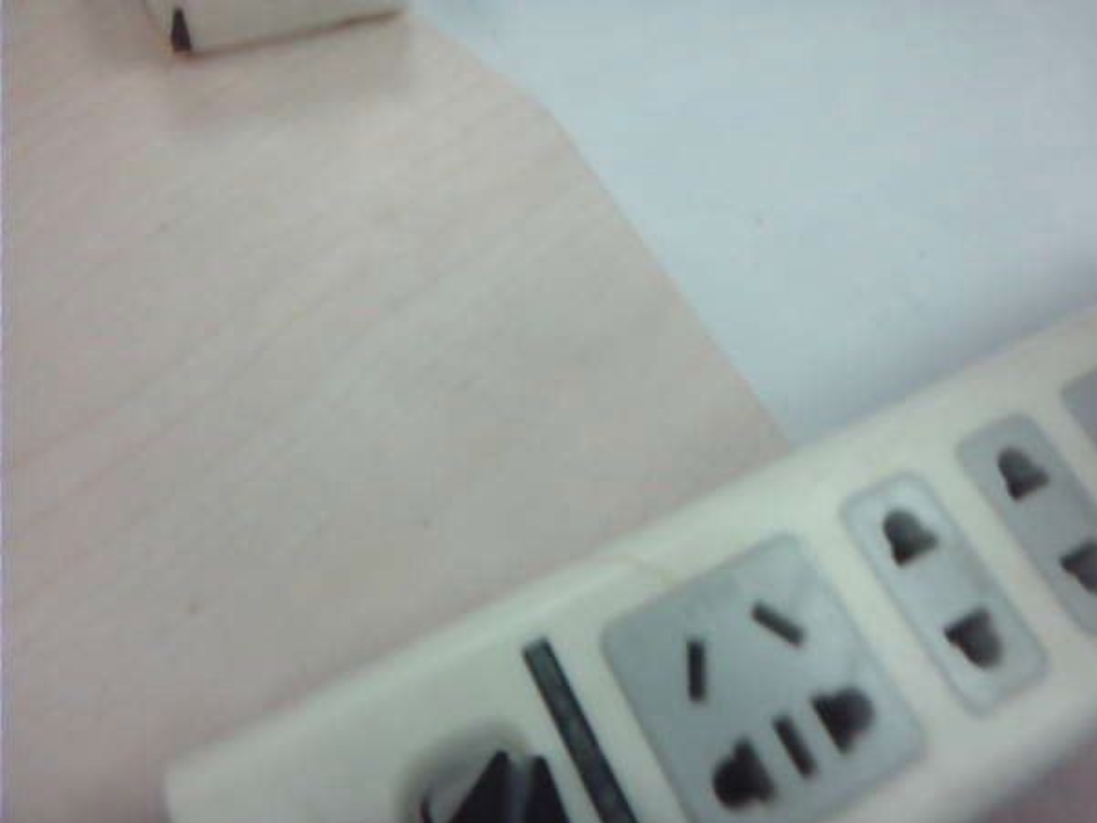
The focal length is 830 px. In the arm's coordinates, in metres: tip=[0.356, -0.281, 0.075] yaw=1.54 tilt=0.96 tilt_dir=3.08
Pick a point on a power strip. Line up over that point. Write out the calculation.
Power strip: pixel (813, 670)
Where the gripper would land: (526, 794)
Offset right in the picture: about 0.039 m
Offset up in the picture: about 0.015 m
Picture right, in the arm's axes = (cos(yaw), sin(yaw)) = (cos(1.54), sin(1.54)) = (0.031, 1.000)
Picture up, in the arm's axes = (-sin(yaw), cos(yaw)) = (-1.000, 0.031)
Move = offset right * picture right + offset up * picture up = 0.039 * (0.031, 1.000) + 0.015 * (-1.000, 0.031) = (-0.014, 0.039) m
Target = tip + move = (0.356, -0.281) + (-0.014, 0.039) = (0.342, -0.242) m
Length of the move = sqrt((-0.014)^2 + 0.039^2) = 0.041 m
Lined up already (within 0.02 m)? 0.041 >= 0.02, so no
